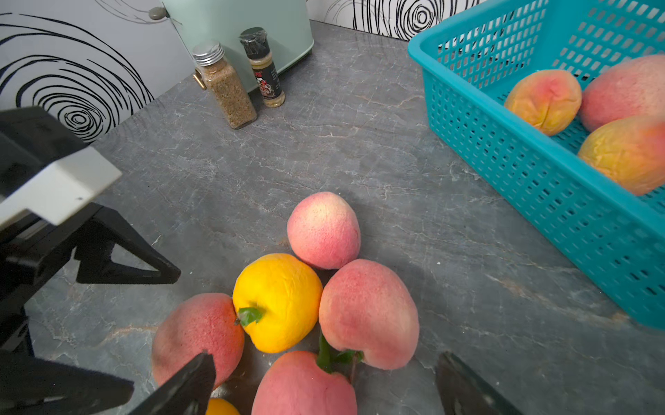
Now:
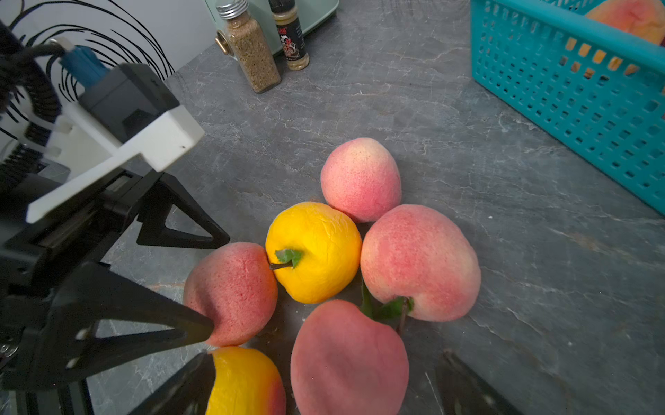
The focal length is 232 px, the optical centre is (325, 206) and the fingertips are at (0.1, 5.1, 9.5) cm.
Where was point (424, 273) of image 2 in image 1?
[367, 333]
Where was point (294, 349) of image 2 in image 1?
[254, 402]
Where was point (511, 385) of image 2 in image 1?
out of view
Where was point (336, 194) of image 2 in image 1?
[299, 246]
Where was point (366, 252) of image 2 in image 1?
[322, 307]
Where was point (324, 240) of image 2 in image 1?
[283, 298]
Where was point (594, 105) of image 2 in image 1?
[517, 172]
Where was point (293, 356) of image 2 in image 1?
[253, 410]
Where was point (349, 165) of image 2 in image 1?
[310, 222]
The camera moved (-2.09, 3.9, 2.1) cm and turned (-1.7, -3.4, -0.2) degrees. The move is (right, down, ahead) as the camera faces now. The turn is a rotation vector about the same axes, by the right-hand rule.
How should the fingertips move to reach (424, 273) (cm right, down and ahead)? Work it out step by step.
Match in image 1: (367, 333)
Lens distortion: small, but non-square pixels can throw off triangulation
Depth by eye ~ 13.8 cm
Right of the camera ~ 5.9 cm
Down from the camera ~ 3.7 cm
Offset = (right, down, depth) - fingertips = (5.9, 3.7, 13.8) - (0.1, 5.1, 9.5) = (5.8, -1.4, 4.3) cm
Between the fingers? no
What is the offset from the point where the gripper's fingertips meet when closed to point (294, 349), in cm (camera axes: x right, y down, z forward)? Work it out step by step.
Match in image 1: (254, 402)
Lens distortion: small, but non-square pixels can throw off triangulation
Depth by eye ~ 15.2 cm
Right of the camera ~ -2.0 cm
Down from the camera ~ 8.8 cm
Offset = (right, down, depth) - fingertips = (-2.0, 8.8, 15.2) - (0.1, 5.1, 9.5) = (-2.1, 3.7, 5.7) cm
Between the fingers? no
